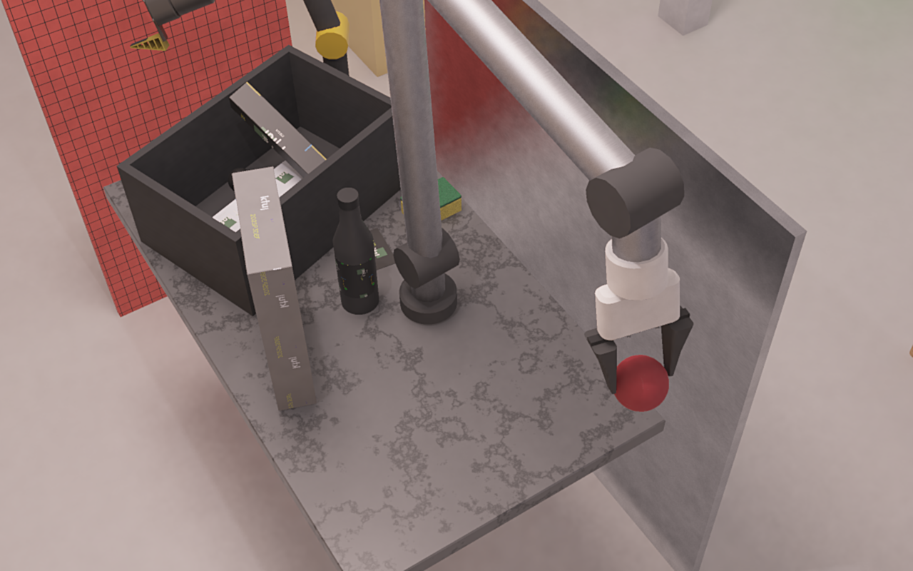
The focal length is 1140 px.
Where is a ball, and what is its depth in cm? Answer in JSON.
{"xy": [641, 383], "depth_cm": 130.5}
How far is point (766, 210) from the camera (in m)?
1.49
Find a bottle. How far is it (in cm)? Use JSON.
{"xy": [354, 257], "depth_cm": 167.0}
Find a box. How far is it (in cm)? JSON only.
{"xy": [275, 130], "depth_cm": 179.0}
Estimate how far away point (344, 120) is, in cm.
195.2
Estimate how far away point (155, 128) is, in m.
2.36
